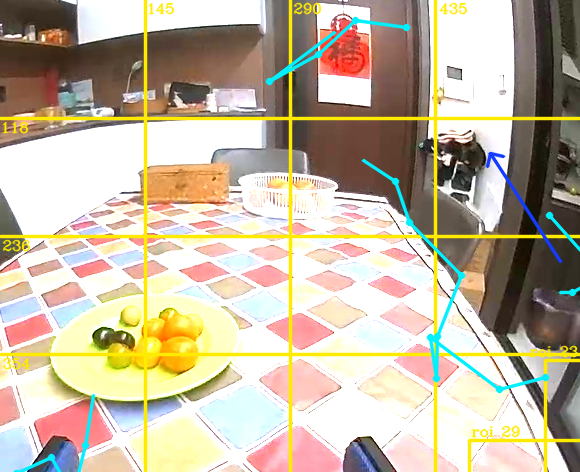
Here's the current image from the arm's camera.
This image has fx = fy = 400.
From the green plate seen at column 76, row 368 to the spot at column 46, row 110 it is 2.10 m.
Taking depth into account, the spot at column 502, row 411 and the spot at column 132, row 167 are 2.16 m apart.
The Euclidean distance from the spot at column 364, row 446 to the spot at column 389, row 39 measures 2.69 m.
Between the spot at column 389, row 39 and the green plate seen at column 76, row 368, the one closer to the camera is the green plate seen at column 76, row 368.
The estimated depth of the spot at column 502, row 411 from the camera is 0.37 m.
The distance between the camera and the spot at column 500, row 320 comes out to 1.99 m.
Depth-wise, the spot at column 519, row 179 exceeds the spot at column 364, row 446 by 1.66 m.
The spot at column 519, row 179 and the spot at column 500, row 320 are 0.77 m apart.
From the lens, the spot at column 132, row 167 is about 2.13 m away.
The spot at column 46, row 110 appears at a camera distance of 1.91 m.
